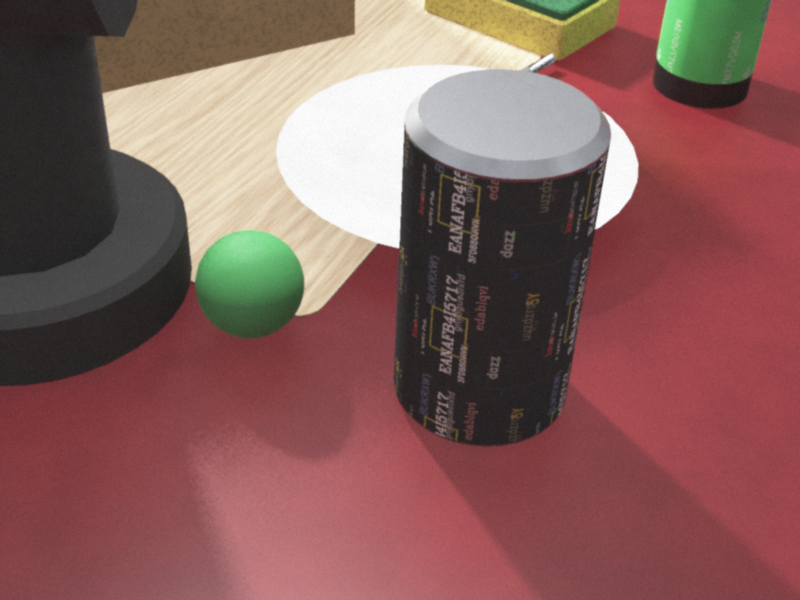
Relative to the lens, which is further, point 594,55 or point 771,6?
point 771,6

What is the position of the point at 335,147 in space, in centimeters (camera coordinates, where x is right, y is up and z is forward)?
(-3.1, 7.4, 55.0)

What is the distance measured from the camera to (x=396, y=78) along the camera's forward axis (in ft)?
1.95

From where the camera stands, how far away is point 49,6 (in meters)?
0.35

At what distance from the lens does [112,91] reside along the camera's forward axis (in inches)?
23.81

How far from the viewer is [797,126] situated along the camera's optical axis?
60.3 centimetres

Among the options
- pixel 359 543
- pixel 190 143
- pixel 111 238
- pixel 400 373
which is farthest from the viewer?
pixel 190 143

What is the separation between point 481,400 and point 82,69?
183 millimetres

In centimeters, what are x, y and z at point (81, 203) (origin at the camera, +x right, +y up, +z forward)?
(-11.9, 3.6, 42.2)

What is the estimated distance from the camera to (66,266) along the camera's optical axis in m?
0.43

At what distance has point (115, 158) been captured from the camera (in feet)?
1.60

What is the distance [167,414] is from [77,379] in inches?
1.62

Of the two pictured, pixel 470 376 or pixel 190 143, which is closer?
pixel 470 376

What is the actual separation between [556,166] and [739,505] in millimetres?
144

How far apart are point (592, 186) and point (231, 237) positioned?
151 mm

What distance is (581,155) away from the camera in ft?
1.12

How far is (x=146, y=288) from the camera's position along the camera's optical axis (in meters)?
0.43
